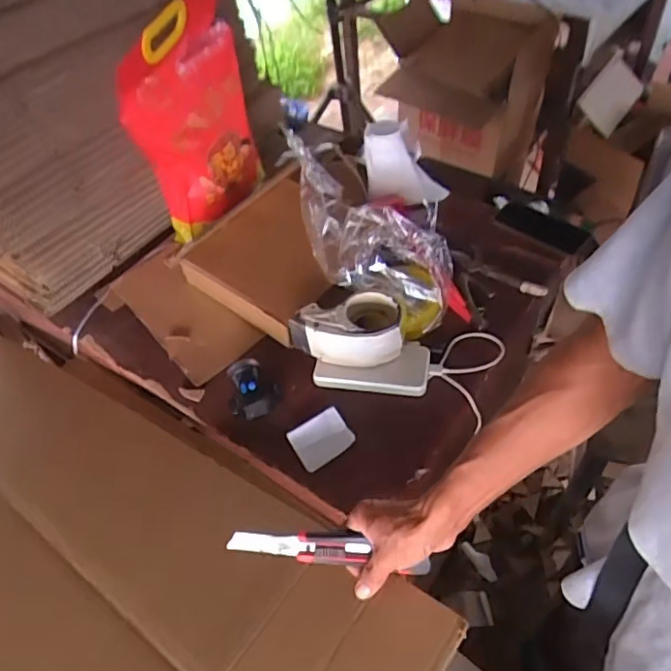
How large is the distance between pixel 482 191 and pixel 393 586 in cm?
101.8

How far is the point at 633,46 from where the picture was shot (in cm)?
199.7

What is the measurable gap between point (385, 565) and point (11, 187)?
0.763 meters

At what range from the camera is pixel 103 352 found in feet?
3.042

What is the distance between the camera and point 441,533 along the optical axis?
521 mm

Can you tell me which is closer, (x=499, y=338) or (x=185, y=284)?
(x=499, y=338)

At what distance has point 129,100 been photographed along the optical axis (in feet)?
2.782

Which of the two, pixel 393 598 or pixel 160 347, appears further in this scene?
pixel 160 347

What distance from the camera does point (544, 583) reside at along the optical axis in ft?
4.343

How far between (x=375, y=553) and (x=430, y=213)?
66.4cm

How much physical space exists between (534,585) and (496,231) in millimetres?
874

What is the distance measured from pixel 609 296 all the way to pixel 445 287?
45.4 centimetres

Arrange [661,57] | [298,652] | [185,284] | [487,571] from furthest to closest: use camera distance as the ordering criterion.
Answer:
[661,57] → [487,571] → [185,284] → [298,652]

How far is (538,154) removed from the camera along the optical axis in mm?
1906

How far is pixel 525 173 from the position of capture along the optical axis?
1982 millimetres

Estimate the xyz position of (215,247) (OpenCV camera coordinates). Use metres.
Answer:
(-0.199, -0.147, 0.930)

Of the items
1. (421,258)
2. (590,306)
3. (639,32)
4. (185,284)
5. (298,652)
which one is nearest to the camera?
(590,306)

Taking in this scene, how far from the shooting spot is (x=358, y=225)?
0.875m

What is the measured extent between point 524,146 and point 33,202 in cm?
153.3

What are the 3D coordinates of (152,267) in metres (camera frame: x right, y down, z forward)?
(-0.337, -0.126, 1.038)

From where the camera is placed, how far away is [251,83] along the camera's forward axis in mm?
1146

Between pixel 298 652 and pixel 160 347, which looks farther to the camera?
pixel 160 347

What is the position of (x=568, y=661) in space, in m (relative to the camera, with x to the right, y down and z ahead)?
(0.380, 0.532, 0.909)
